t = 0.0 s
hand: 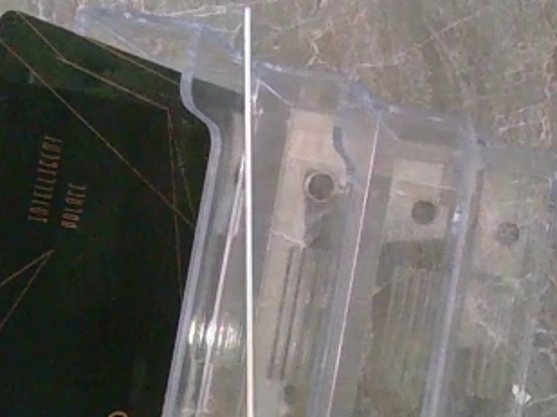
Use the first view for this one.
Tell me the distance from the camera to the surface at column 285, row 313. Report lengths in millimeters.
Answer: About 208 millimetres.
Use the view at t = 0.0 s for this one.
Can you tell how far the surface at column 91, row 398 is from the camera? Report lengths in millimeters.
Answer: It's about 126 millimetres away.
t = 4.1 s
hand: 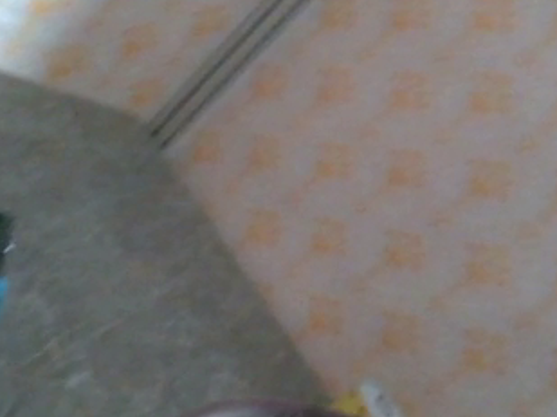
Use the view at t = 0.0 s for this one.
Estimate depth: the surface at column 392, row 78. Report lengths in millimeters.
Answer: About 214 millimetres.
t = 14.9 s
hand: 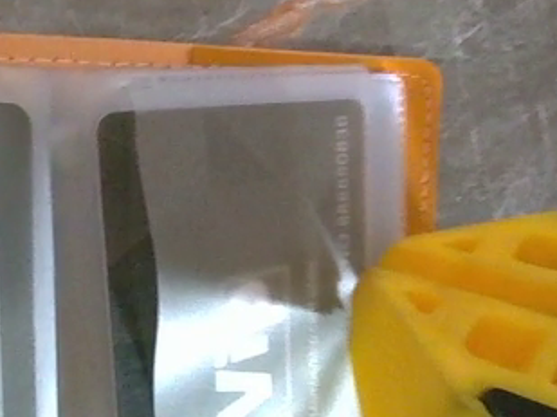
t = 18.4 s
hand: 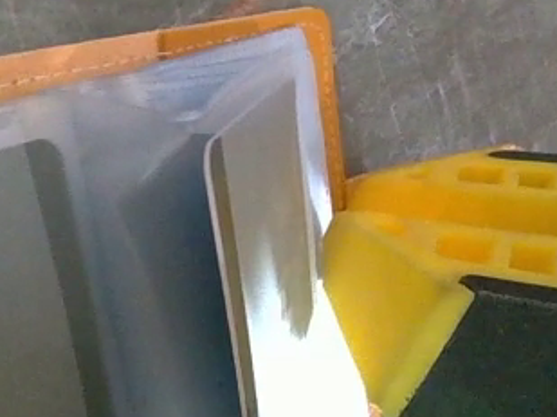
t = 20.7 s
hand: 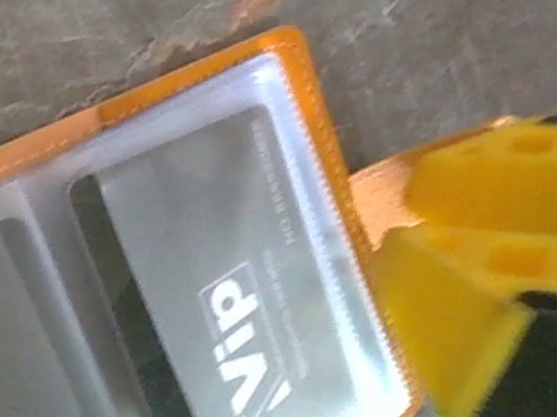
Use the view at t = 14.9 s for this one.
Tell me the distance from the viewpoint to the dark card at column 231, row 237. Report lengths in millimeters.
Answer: It's 119 millimetres away.
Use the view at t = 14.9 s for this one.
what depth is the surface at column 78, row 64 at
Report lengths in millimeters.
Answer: I'd say 104 millimetres.
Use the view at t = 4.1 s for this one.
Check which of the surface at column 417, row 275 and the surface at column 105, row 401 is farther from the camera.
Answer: I think the surface at column 417, row 275.
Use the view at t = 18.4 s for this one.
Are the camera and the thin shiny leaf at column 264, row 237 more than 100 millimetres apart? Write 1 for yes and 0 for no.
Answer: 1
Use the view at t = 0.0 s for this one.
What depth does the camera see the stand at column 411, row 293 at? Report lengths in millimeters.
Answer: Somewhere near 205 millimetres.
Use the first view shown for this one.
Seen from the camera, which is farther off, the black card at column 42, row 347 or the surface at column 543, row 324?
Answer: The surface at column 543, row 324 is further away.
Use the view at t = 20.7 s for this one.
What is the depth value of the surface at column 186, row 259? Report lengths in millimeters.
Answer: Estimated at 129 millimetres.
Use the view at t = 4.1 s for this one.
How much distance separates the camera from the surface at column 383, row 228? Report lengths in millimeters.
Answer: Looks like 833 millimetres.
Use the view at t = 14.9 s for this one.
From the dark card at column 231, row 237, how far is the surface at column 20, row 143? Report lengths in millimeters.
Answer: Estimated: 37 millimetres.
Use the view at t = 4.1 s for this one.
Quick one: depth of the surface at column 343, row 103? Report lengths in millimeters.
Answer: 873 millimetres.
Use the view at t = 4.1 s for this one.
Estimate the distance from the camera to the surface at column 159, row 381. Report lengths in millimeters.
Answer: Estimated at 573 millimetres.
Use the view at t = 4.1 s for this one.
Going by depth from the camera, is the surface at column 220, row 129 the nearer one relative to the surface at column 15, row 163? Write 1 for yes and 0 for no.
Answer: 0
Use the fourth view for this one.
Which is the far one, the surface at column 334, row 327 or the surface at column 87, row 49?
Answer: That's the surface at column 334, row 327.
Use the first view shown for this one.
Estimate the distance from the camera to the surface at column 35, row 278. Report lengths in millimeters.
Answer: The surface at column 35, row 278 sits about 118 millimetres away.
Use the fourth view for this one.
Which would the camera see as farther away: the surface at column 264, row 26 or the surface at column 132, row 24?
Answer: The surface at column 264, row 26 is the farther one.
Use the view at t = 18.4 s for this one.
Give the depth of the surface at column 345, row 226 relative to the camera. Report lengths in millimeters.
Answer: Roughly 143 millimetres from the viewpoint.
